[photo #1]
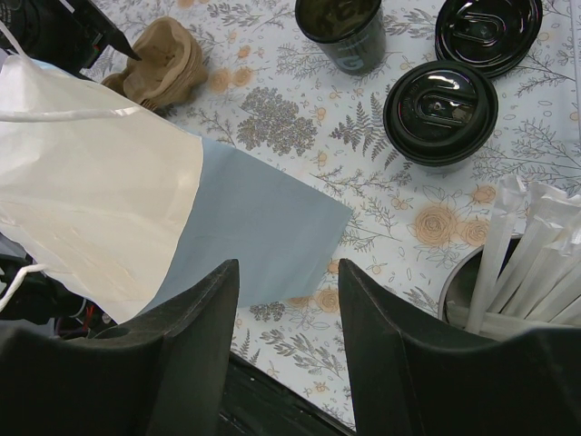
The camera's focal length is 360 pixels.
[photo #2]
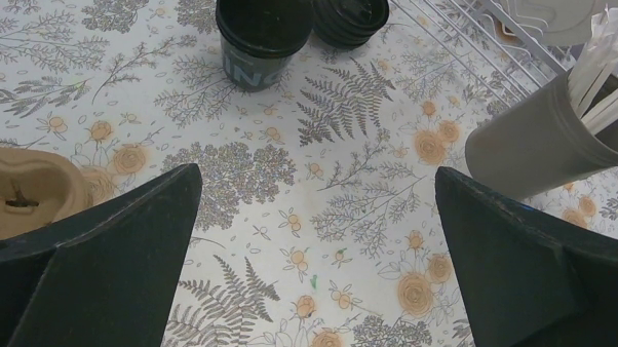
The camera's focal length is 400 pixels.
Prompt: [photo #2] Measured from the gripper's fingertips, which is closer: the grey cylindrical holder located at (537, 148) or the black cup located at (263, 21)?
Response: The black cup

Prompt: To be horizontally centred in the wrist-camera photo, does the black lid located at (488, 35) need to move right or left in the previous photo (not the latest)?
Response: Left

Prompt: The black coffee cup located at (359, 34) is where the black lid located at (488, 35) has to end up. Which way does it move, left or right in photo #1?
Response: Left

